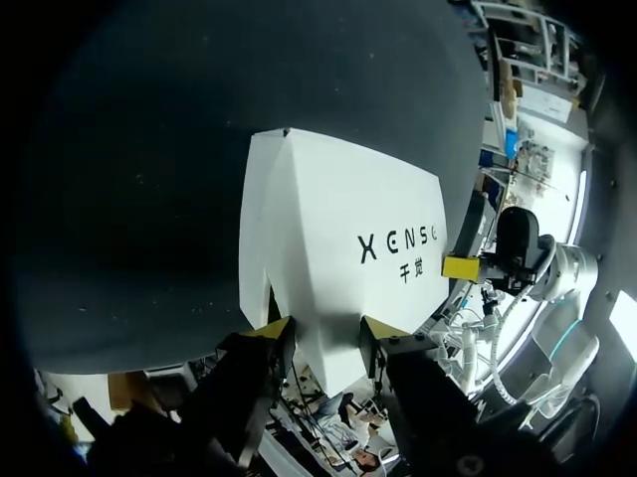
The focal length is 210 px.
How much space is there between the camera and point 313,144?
0.10 m

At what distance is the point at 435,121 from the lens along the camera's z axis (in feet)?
0.83

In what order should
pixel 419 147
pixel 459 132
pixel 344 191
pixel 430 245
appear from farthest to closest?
pixel 459 132
pixel 419 147
pixel 430 245
pixel 344 191

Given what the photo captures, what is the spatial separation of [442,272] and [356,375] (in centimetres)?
16.4

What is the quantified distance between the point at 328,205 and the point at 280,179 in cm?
2.7

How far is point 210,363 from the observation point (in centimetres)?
82.0

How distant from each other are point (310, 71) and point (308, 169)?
101mm

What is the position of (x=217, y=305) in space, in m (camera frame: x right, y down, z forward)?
(-0.090, 0.049, 0.150)

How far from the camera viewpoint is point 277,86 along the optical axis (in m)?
0.11

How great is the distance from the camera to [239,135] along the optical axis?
0.370ft

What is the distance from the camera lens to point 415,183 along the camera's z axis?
17.1 cm

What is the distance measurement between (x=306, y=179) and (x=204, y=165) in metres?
0.07

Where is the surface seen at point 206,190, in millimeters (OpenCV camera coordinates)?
(-77, -35, 114)

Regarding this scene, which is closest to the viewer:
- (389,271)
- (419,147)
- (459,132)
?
(389,271)

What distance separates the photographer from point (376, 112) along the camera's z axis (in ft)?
0.58

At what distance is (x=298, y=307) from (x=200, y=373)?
1.16 meters

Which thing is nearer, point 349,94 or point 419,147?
point 349,94

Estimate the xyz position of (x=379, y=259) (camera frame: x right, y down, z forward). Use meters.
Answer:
(0.032, 0.009, 0.128)

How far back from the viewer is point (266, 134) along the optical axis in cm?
10.0

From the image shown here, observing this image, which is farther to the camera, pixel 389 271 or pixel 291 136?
pixel 389 271

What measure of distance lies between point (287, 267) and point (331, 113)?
130mm

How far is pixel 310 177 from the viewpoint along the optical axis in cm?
9.4

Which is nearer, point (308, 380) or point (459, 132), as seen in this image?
point (459, 132)
